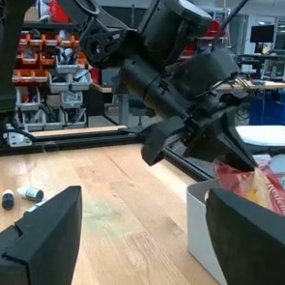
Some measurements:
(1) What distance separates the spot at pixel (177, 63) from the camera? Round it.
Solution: 15 inches
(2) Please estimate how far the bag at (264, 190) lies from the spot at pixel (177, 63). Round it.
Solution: 7 inches
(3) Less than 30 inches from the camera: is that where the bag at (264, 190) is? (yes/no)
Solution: Yes
